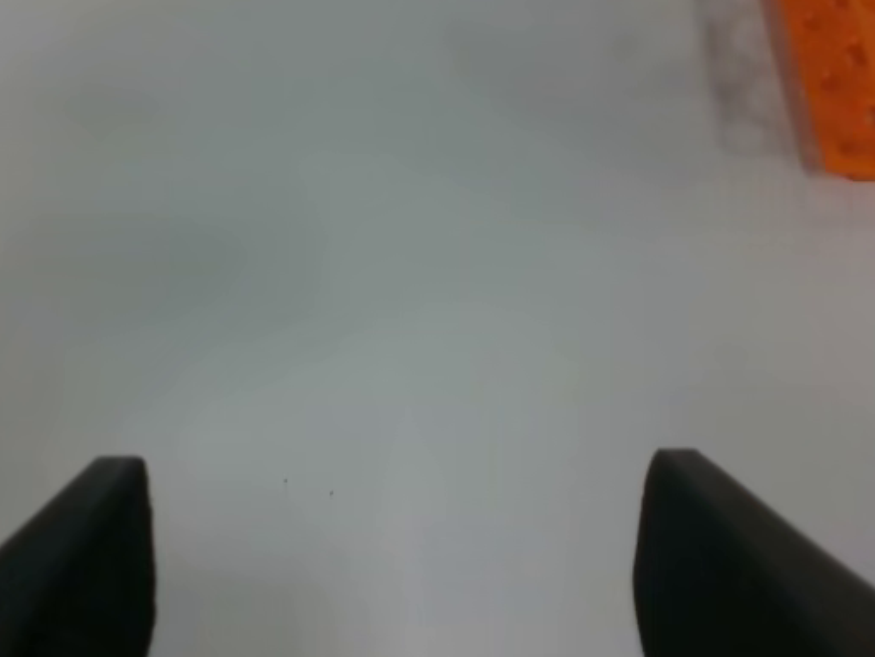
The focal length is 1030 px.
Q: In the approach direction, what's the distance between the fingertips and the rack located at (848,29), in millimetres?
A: 355 mm or so.
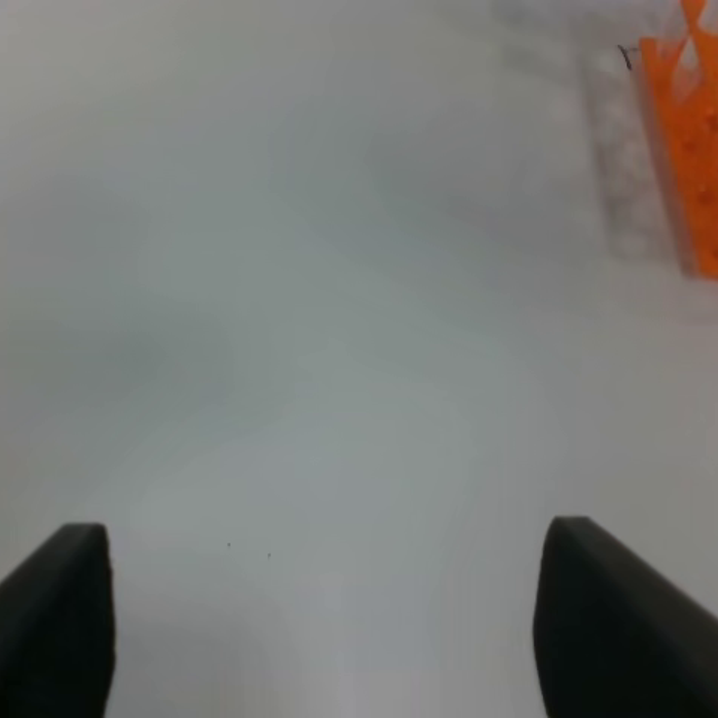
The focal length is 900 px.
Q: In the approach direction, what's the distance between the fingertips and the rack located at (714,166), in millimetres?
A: 355 mm or so.
